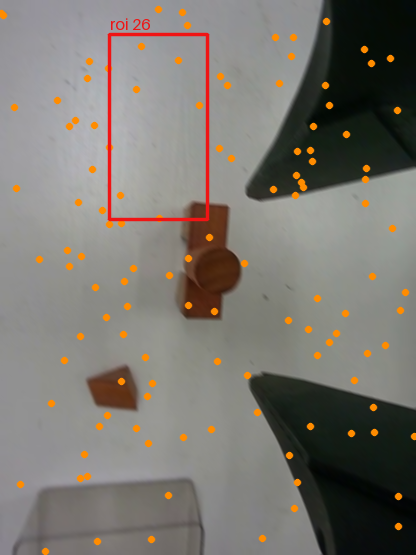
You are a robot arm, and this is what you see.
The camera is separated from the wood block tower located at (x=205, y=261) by 206 mm.
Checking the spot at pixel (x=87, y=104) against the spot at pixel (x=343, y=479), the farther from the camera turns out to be the spot at pixel (x=87, y=104).
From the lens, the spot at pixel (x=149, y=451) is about 352 mm away.
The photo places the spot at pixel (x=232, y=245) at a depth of 344 mm.
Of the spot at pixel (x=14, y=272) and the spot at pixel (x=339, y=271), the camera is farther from the spot at pixel (x=339, y=271).
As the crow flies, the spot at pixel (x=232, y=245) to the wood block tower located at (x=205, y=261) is 142 mm.
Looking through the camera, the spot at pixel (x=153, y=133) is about 318 mm away.
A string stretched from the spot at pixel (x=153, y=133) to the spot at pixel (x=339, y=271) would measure 237 mm.
